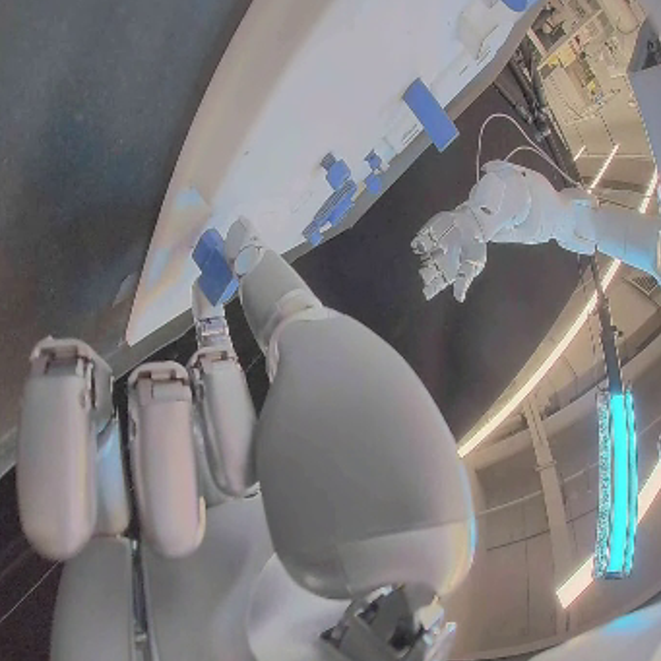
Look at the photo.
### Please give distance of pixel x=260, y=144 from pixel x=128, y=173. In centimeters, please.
roughly 4.5 centimeters

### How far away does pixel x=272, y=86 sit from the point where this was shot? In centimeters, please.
About 6.2 centimeters from the camera.

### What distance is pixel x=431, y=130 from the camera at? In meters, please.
Estimated at 0.139 meters.

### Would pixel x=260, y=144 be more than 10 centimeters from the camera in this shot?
nope

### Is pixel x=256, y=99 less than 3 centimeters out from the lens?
nope

